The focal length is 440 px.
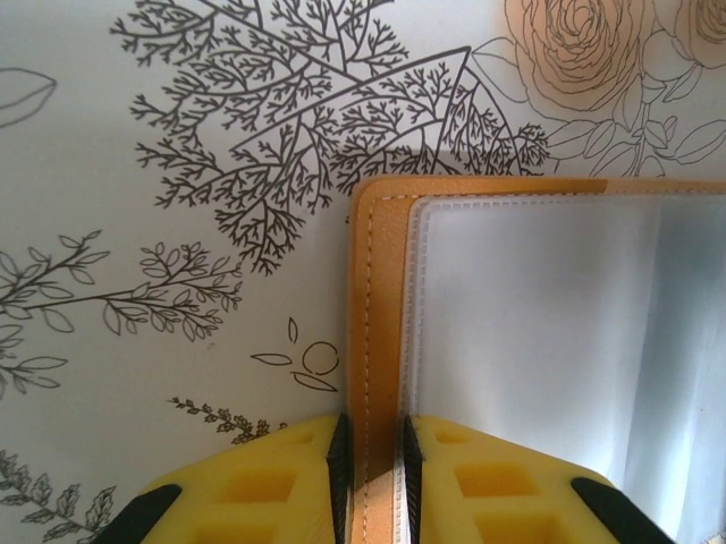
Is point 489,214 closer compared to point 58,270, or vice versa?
point 58,270

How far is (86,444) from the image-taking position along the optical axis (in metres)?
0.08

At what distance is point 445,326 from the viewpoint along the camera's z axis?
93 millimetres

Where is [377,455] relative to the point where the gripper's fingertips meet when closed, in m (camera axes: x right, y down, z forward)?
(0.000, 0.005, 0.001)

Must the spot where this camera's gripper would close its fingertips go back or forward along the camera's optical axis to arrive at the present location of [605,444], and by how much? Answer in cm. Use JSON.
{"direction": "forward", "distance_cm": 2.5}

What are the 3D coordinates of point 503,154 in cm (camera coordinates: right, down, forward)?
(2.9, -2.5, 9.4)

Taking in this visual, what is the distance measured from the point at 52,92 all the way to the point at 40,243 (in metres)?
0.02

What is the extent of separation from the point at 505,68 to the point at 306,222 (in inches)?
2.03

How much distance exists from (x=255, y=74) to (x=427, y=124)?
0.03 metres

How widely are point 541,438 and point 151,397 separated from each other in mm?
90

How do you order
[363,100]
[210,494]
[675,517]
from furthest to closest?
1. [675,517]
2. [363,100]
3. [210,494]

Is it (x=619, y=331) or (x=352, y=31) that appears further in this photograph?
(x=619, y=331)

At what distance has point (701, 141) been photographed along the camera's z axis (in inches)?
4.43

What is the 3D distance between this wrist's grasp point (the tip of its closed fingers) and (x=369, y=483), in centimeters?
1.2

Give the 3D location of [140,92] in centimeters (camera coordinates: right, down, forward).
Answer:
(-3.6, -2.9, 6.9)

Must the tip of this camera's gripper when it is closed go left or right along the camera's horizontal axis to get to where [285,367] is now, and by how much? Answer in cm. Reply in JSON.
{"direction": "left", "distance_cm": 1.8}

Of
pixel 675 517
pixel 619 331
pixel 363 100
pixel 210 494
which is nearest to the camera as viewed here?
pixel 210 494

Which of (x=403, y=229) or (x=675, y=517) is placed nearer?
(x=403, y=229)

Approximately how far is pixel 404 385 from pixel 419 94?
0.06 meters

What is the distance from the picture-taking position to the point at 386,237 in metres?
0.08

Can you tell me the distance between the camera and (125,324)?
76 mm

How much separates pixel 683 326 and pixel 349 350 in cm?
9.7

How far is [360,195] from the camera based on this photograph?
80 millimetres

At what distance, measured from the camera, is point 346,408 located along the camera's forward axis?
93 millimetres

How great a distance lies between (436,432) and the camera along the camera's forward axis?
0.08m

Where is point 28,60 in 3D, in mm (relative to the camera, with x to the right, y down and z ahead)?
(-49, -31, 64)

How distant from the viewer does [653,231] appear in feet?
0.36
